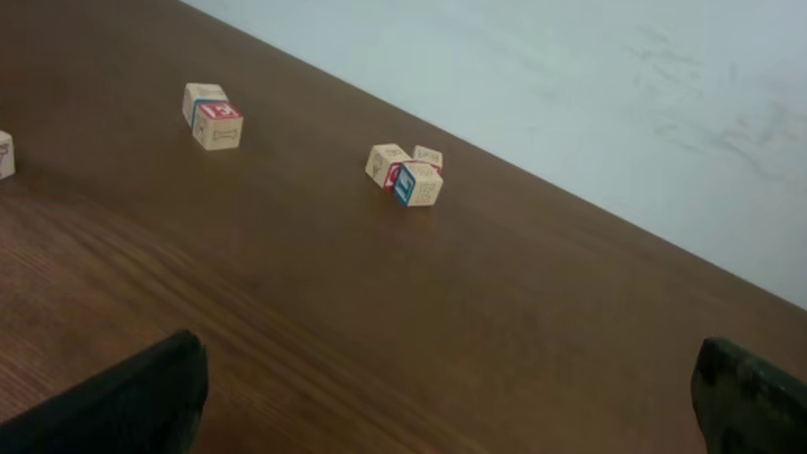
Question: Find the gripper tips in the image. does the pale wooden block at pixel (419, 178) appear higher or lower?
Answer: higher

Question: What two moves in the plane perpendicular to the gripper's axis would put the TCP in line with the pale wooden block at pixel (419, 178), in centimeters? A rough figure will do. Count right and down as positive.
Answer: -3, 12

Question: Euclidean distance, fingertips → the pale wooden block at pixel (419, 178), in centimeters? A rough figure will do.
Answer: 37

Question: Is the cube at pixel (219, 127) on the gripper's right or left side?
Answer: left

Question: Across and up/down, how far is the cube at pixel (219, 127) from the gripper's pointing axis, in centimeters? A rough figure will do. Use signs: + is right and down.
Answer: -20, 7

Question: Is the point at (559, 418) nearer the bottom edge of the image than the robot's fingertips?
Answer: yes

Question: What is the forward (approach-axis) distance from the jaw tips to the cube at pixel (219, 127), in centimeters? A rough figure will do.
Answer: 33

